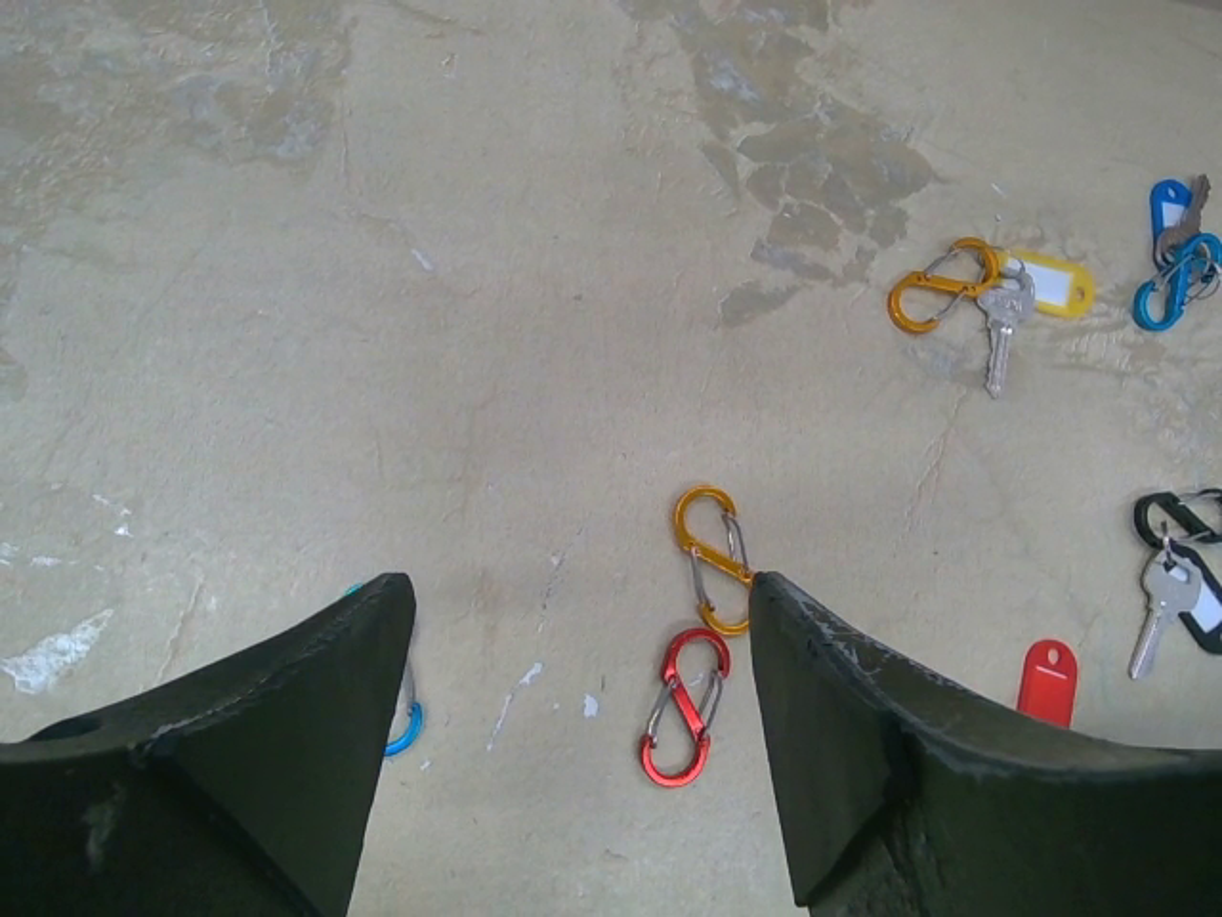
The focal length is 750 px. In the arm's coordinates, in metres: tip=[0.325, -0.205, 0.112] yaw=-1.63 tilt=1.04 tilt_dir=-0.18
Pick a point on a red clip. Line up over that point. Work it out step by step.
Red clip: pixel (697, 721)
Where the gripper would land: (528, 597)
Error right in the picture: about 0.056 m
Error up in the picture: about -0.040 m
Picture right, in the arm's axes = (cos(yaw), sin(yaw)) = (cos(-1.63), sin(-1.63)) = (-0.059, -0.998)
Picture up, in the arm's axes = (-sin(yaw), cos(yaw)) = (0.998, -0.059)
Move = error right * picture right + error up * picture up = 0.056 * (-0.059, -0.998) + (-0.040) * (0.998, -0.059) = (-0.043, -0.054) m
New position = tip + move = (0.325, -0.205) + (-0.043, -0.054) = (0.282, -0.259) m
Length of the move = sqrt((-0.043)^2 + (-0.054)^2) = 0.069 m
Lined up before the move (within 0.02 m)? 0.069 >= 0.02, so no
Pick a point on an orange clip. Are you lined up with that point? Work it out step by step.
Orange clip: pixel (990, 266)
Where the gripper would land: (528, 597)
Error right in the picture: about 0.176 m
Error up in the picture: about 0.129 m
Picture right, in the arm's axes = (cos(yaw), sin(yaw)) = (cos(-1.63), sin(-1.63)) = (-0.059, -0.998)
Picture up, in the arm's axes = (-sin(yaw), cos(yaw)) = (0.998, -0.059)
Move = error right * picture right + error up * picture up = 0.176 * (-0.059, -0.998) + 0.129 * (0.998, -0.059) = (0.118, -0.183) m
New position = tip + move = (0.325, -0.205) + (0.118, -0.183) = (0.443, -0.388) m
Length of the move = sqrt(0.118^2 + (-0.183)^2) = 0.218 m
Lined up (within 0.02 m)? 0.218 >= 0.02, so no
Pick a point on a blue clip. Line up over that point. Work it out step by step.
Blue clip: pixel (1186, 268)
Where the gripper would land: (528, 597)
Error right in the picture: about 0.273 m
Error up in the picture: about 0.138 m
Picture right, in the arm's axes = (cos(yaw), sin(yaw)) = (cos(-1.63), sin(-1.63)) = (-0.059, -0.998)
Picture up, in the arm's axes = (-sin(yaw), cos(yaw)) = (0.998, -0.059)
Move = error right * picture right + error up * picture up = 0.273 * (-0.059, -0.998) + 0.138 * (0.998, -0.059) = (0.122, -0.281) m
New position = tip + move = (0.325, -0.205) + (0.122, -0.281) = (0.447, -0.486) m
Length of the move = sqrt(0.122^2 + (-0.281)^2) = 0.306 m
Lined up before the move (within 0.02 m)? 0.306 >= 0.02, so no
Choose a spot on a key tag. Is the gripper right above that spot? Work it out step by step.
Key tag: pixel (1051, 669)
Where the gripper would land: (528, 597)
Error right in the picture: about 0.198 m
Error up in the picture: about -0.025 m
Picture right, in the arm's axes = (cos(yaw), sin(yaw)) = (cos(-1.63), sin(-1.63)) = (-0.059, -0.998)
Picture up, in the arm's axes = (-sin(yaw), cos(yaw)) = (0.998, -0.059)
Move = error right * picture right + error up * picture up = 0.198 * (-0.059, -0.998) + (-0.025) * (0.998, -0.059) = (-0.037, -0.196) m
New position = tip + move = (0.325, -0.205) + (-0.037, -0.196) = (0.288, -0.401) m
Length of the move = sqrt((-0.037)^2 + (-0.196)^2) = 0.199 m
Lined up (within 0.02 m)? 0.199 >= 0.02, so no
